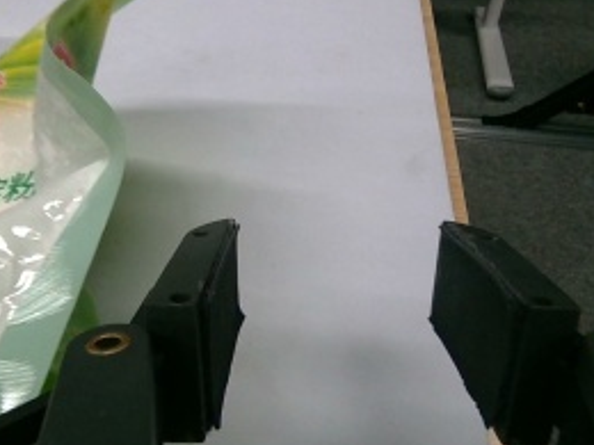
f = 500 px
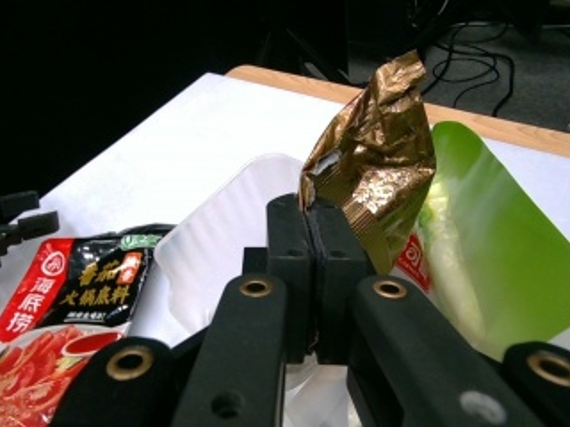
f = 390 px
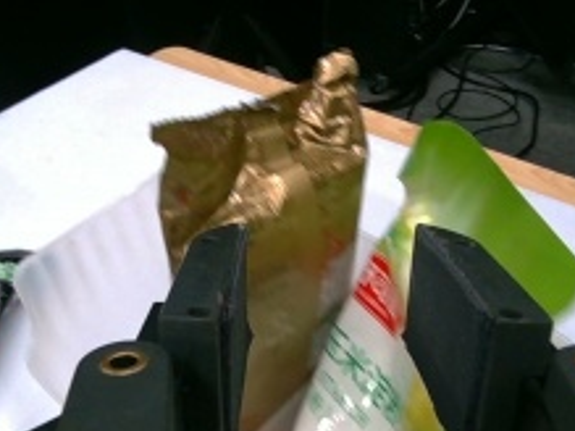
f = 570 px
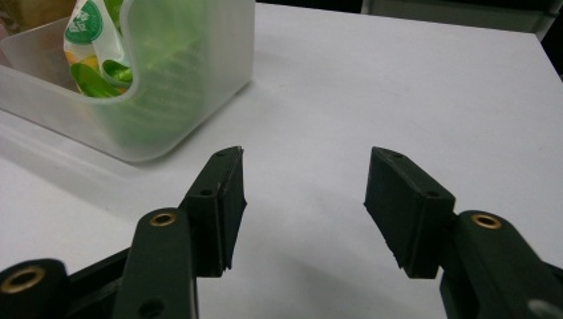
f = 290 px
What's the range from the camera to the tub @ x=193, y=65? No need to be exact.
Around 16 cm.

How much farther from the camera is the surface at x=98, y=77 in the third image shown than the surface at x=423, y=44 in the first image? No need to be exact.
33 cm.

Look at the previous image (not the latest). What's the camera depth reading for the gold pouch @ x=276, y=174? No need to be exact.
Around 18 cm.

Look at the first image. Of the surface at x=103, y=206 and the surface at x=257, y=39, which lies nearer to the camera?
The surface at x=103, y=206.

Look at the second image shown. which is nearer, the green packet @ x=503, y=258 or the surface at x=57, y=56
The green packet @ x=503, y=258.

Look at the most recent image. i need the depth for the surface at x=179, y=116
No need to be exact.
Around 17 cm.

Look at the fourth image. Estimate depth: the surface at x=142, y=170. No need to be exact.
Around 17 cm.

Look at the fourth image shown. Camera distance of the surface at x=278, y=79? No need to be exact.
Around 25 cm.

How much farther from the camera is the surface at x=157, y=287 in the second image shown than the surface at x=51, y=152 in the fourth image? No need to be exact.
18 cm.

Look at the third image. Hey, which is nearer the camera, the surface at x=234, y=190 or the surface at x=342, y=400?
The surface at x=234, y=190.

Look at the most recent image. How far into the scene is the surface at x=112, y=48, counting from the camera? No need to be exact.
Around 14 cm.

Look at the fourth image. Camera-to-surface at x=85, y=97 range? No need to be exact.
Around 13 cm.

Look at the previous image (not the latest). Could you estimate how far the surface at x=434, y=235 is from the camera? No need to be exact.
Around 10 cm.

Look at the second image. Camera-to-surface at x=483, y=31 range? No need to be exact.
Around 173 cm.

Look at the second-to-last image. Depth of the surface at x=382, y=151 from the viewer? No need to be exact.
Around 47 cm.

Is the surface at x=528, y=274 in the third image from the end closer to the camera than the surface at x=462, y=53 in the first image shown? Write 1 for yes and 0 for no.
1

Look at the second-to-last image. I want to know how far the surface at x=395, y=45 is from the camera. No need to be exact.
Around 166 cm.

